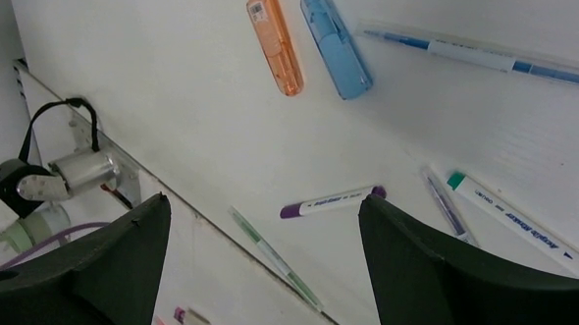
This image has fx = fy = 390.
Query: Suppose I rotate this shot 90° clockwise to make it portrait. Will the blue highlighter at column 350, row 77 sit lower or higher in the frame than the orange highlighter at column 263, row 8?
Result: Lower
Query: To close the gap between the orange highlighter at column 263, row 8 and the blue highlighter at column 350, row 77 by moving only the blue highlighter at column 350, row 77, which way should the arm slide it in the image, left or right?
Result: Left
